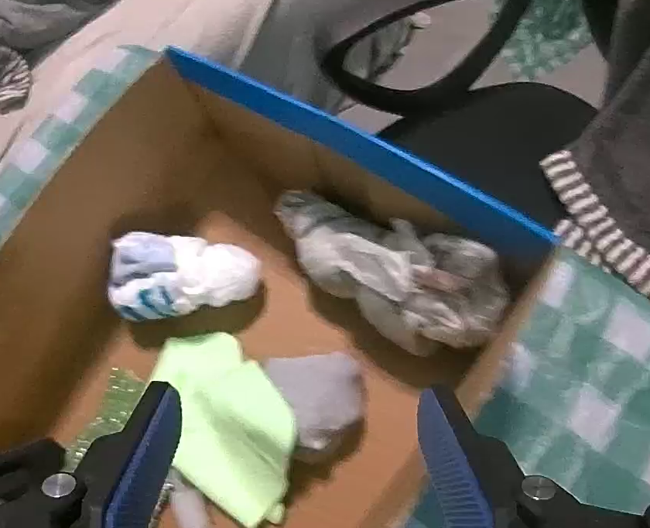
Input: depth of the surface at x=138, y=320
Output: 30.1cm
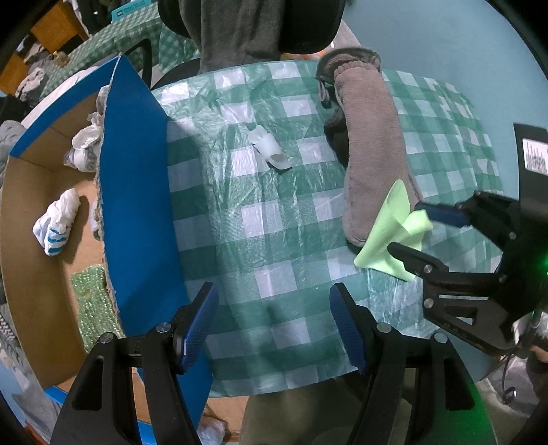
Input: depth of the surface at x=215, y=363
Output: 18.5cm
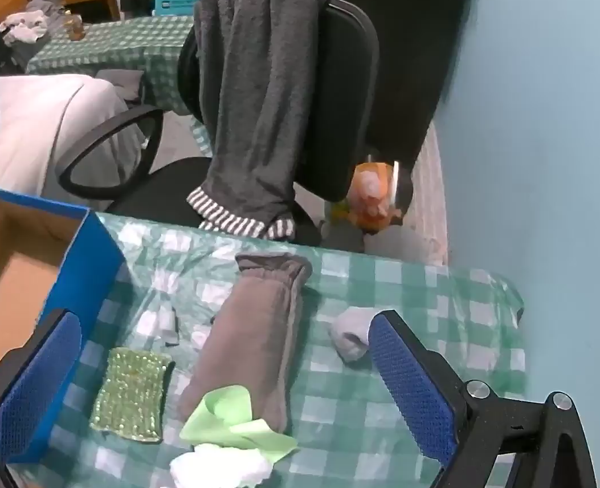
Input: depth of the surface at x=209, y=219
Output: 71.9cm
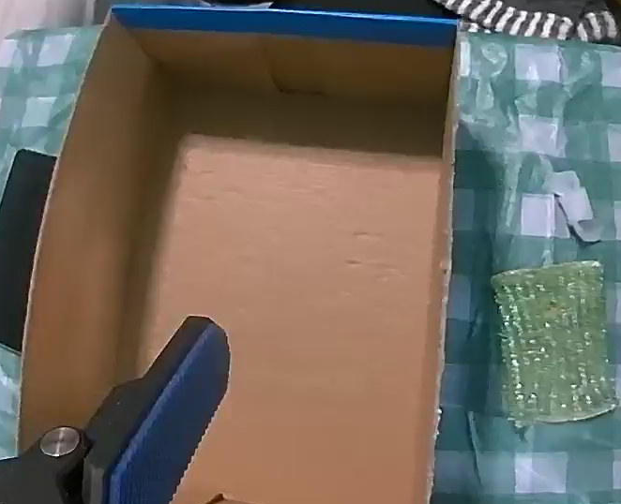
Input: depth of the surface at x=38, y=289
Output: 32.3cm
